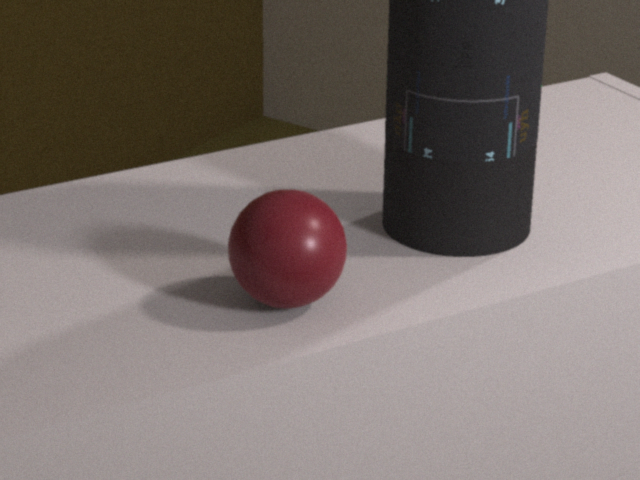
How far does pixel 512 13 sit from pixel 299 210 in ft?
0.35

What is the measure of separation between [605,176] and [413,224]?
117mm

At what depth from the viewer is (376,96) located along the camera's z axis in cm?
418.8

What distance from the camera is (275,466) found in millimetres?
540

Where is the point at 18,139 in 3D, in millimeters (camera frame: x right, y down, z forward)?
(-713, -238, 3649)

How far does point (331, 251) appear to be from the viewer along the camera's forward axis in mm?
540

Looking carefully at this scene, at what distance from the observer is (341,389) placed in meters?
0.54

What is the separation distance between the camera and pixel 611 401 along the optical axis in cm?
61.9

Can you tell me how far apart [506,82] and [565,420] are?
5.43 inches

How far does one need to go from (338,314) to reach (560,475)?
13.0 centimetres

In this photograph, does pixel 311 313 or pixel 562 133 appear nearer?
pixel 311 313

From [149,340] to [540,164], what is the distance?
0.23 meters

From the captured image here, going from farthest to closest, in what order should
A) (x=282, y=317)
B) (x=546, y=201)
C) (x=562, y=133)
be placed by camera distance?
1. (x=562, y=133)
2. (x=546, y=201)
3. (x=282, y=317)

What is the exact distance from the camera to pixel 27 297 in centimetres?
56.4

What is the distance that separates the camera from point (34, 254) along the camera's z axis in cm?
59.7

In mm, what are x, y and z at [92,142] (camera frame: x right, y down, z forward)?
(-571, -245, 3869)

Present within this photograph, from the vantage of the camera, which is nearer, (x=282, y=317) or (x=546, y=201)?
(x=282, y=317)

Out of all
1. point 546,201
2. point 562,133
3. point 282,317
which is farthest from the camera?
point 562,133

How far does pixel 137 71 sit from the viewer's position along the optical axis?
3940mm

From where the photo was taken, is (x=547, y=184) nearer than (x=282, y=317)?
No

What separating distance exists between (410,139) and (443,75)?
0.03m

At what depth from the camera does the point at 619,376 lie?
2.021ft

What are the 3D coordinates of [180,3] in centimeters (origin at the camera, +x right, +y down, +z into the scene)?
(-36.3, -61.5, 401.1)
